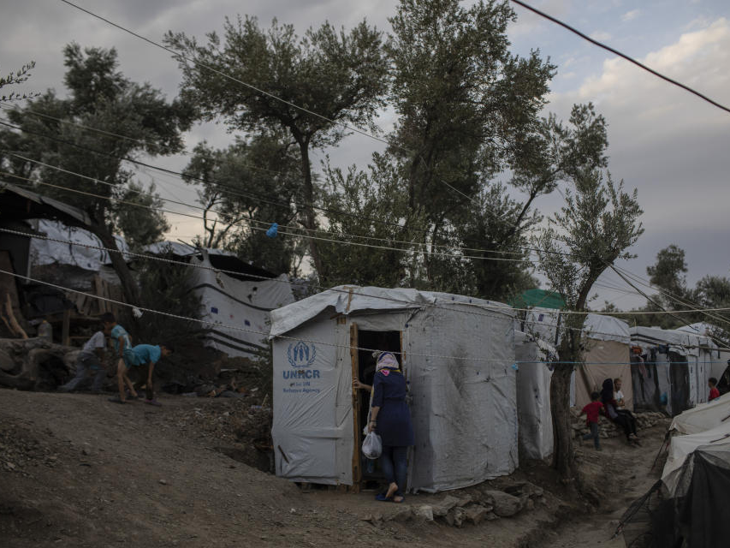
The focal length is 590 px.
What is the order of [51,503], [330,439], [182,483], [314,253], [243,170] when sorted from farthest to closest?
[243,170] > [314,253] > [330,439] > [182,483] > [51,503]

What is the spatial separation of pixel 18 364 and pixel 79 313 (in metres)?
4.76

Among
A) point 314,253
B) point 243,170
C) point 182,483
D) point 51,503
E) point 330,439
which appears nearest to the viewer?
point 51,503

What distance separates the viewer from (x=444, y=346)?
8059mm

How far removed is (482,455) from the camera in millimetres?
8451

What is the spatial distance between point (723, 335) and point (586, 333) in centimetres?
1401

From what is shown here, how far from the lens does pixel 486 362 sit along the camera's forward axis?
8.79 meters

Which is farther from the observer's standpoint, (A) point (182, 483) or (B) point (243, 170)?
(B) point (243, 170)

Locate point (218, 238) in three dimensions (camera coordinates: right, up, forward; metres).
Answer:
(-6.24, 1.52, 25.26)

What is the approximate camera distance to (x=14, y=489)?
5.39 meters

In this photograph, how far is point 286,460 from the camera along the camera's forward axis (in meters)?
8.48

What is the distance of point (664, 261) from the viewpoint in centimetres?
3776

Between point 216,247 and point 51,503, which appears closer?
point 51,503

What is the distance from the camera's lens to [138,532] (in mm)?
5249

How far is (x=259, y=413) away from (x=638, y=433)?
10.5m

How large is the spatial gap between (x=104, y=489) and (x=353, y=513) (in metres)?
2.71

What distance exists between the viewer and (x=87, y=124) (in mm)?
16728

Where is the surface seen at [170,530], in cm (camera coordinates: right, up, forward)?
(-179, -236, 545)

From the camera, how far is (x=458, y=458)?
802 cm

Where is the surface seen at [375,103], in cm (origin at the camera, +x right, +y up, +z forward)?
(30, 502, 1734)

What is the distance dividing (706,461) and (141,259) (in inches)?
598

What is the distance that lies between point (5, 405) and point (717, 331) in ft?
69.8

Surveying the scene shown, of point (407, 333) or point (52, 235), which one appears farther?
point (52, 235)
